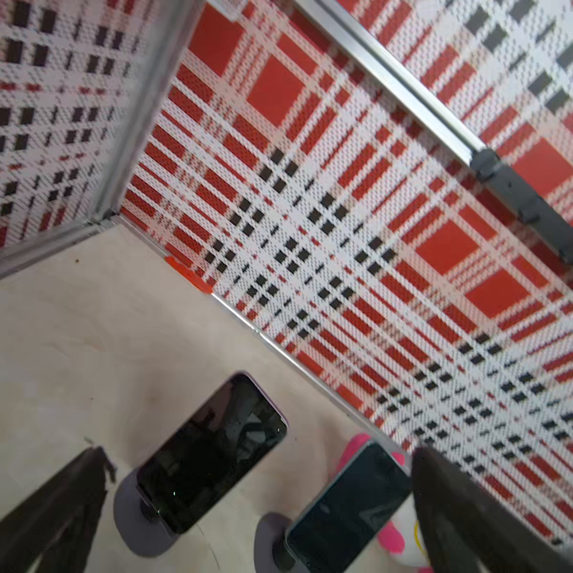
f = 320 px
In a y-up frame laid over the photo, is the y component of the offset vector from the scratched phone at [238, 426] toward the plain phone at [345, 516] positive or negative?

negative

With image rows numbered from the top starting at zero, is the row number of the plain phone at [345, 516] smaller than that of the scratched phone at [238, 426]?

no

From the camera's view, which side of the scratched phone at [238, 426] should I push, left or right, to slide it toward the plain phone at [345, 516]?

left

With pixel x increasing to the right, is the image centre's x minus the stand at [148, 538]'s x-coordinate negative or positive?

positive

A person faces the camera. To push the scratched phone at [238, 426] toward the plain phone at [345, 516], which way should they slide it, their right or left?

left

